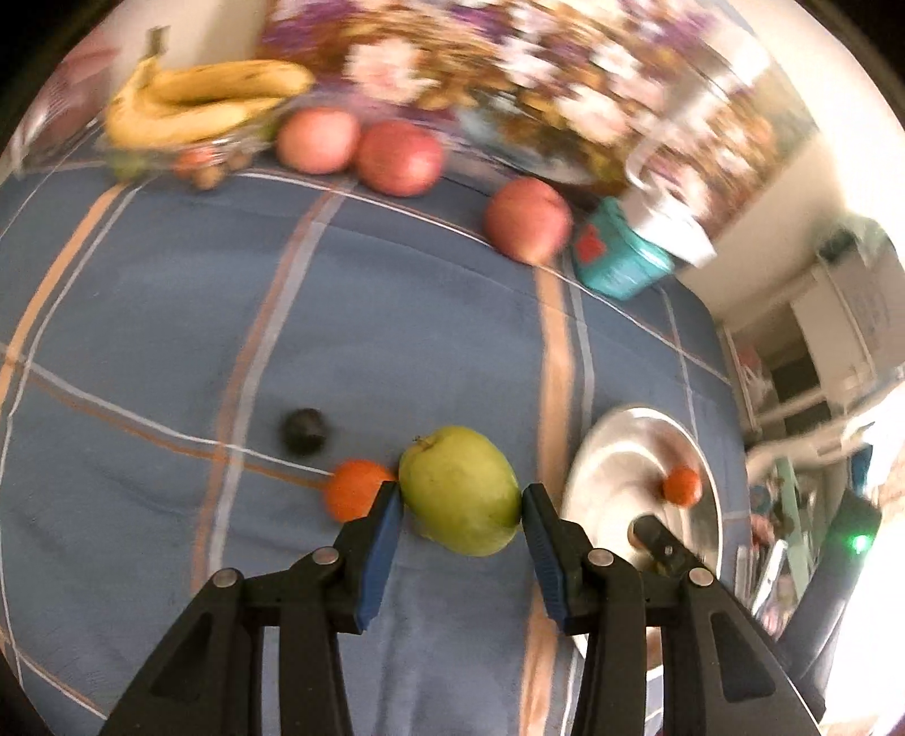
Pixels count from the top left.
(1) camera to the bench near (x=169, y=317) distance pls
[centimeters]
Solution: 15.5
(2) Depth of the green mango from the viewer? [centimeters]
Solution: 10.3
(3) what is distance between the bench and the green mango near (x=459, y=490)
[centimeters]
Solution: 20.1
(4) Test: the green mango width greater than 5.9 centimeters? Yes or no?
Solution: No
